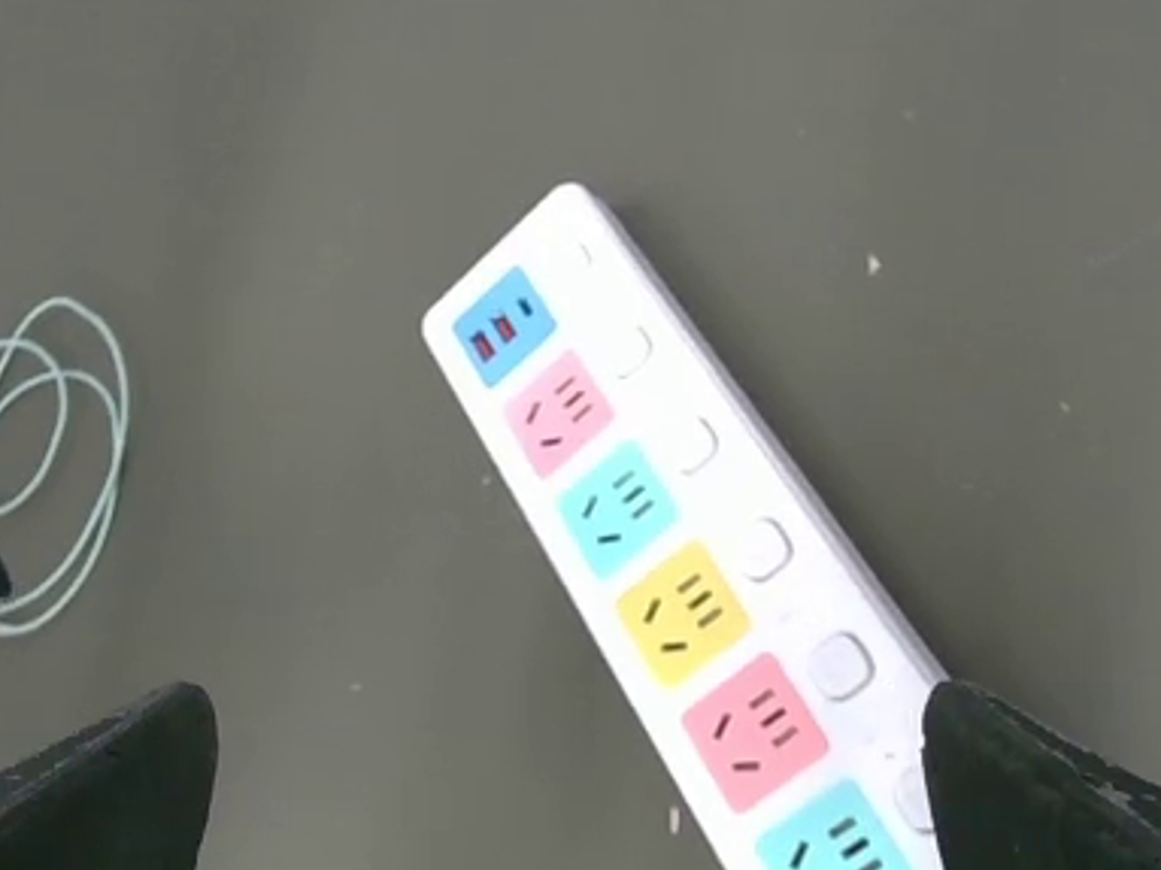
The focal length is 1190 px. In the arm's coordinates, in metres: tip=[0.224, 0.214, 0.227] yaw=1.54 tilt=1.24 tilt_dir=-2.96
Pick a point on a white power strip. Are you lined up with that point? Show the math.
White power strip: pixel (768, 665)
Spot straight below the gripper: (981, 822)
Error right in the image ≈ -0.048 m
Error up in the image ≈ 0.043 m
Image right, in the arm's axes = (cos(yaw), sin(yaw)) = (cos(1.54), sin(1.54)) = (0.031, 1.000)
Image up, in the arm's axes = (-sin(yaw), cos(yaw)) = (-1.000, 0.031)
Move = error right × image right + error up × image up = -0.048 × (0.031, 1.000) + 0.043 × (-1.000, 0.031) = (-0.044, -0.047) m
New position = tip + move = (0.224, 0.214) + (-0.044, -0.047) = (0.180, 0.167) m
Distance to move = √((-0.044)² + (-0.047)²) = 0.064 m
Lined up (within 0.02 m)? 0.064 ≥ 0.02, so no
